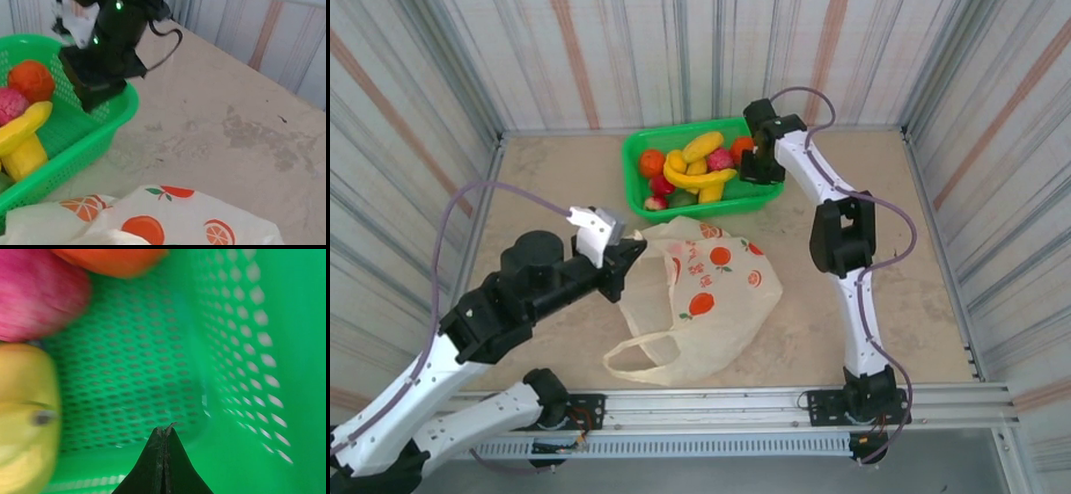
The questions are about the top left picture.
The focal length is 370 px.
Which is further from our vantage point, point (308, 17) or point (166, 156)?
point (308, 17)

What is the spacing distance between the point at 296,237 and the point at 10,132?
40.5 centimetres

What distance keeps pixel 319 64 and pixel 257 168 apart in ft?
1.049

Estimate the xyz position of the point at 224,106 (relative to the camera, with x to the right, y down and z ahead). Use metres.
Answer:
(0.116, -0.029, 0.713)

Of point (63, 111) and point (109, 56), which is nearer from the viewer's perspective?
point (109, 56)

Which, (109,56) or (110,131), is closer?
(109,56)

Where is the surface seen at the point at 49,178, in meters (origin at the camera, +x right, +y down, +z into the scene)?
(-0.139, 0.069, 0.450)

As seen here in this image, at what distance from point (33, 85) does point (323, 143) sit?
0.510 m

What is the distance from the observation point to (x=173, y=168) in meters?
0.573

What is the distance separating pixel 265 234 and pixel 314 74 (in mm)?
503

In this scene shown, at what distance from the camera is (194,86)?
2.460ft

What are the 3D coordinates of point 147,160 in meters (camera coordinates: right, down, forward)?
(-0.024, 0.059, 0.577)

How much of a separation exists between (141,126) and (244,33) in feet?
1.321

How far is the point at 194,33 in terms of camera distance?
3.035 feet

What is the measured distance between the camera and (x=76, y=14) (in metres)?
0.494

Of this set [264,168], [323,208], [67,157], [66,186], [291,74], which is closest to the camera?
[67,157]

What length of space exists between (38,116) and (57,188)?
0.104m

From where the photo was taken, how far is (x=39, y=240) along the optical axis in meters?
0.360

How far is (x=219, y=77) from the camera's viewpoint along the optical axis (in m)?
0.788

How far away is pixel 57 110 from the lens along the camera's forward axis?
0.628 metres

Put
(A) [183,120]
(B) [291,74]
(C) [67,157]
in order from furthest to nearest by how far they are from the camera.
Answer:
1. (B) [291,74]
2. (A) [183,120]
3. (C) [67,157]

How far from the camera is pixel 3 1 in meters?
0.663

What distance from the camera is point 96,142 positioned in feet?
1.510
